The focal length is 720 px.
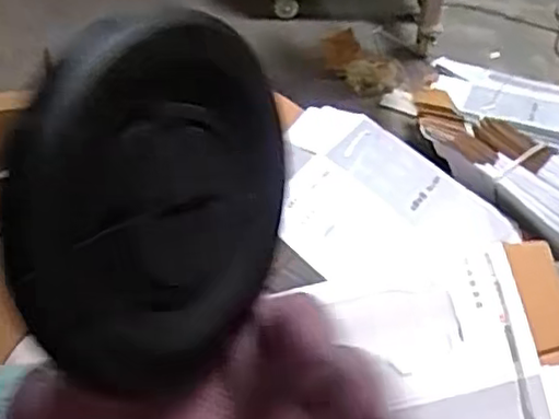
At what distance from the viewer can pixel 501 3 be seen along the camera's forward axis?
201.8cm

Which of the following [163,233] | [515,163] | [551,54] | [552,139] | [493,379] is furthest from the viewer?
[551,54]

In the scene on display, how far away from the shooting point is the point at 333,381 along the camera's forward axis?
30.7 cm

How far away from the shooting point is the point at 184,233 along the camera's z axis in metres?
0.260

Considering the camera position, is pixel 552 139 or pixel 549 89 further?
pixel 549 89

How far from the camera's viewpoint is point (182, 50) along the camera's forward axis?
0.245 m

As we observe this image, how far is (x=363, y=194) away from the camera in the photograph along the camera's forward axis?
40.42 inches

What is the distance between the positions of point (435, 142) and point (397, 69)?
34.9cm

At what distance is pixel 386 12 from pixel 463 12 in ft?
0.746

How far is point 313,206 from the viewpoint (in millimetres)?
1021

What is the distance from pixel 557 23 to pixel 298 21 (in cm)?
77.1

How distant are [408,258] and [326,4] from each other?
4.721ft

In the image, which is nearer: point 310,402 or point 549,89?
point 310,402

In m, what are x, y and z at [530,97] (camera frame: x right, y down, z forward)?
(0.517, -0.230, 1.472)

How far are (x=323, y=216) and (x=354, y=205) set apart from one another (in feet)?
0.156

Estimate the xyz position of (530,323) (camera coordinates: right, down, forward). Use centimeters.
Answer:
(29.8, 13.5, 86.0)

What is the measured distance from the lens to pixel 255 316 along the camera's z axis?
295mm

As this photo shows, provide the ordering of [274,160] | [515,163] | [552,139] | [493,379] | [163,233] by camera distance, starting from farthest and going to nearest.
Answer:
[552,139] > [515,163] > [493,379] > [274,160] > [163,233]

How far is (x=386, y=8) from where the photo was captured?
2.078m

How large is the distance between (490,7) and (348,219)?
4.145 feet

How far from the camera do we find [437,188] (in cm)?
108.6

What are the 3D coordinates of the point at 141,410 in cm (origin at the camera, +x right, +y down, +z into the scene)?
(-5.8, 8.4, 30.4)

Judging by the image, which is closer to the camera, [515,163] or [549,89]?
[515,163]
